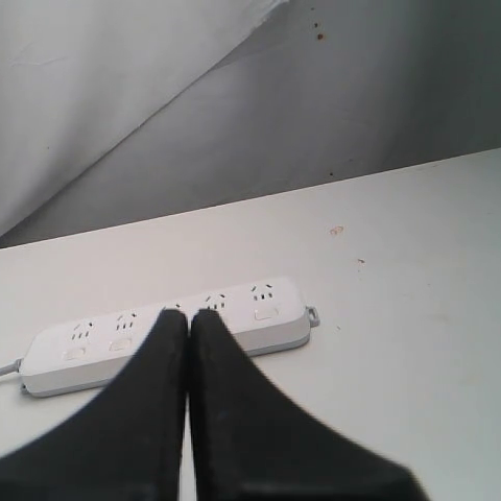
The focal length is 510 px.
[request] Check the distance from my fingertips to the power strip at pixel (90, 350). Round it.
[reply] About 13 inches
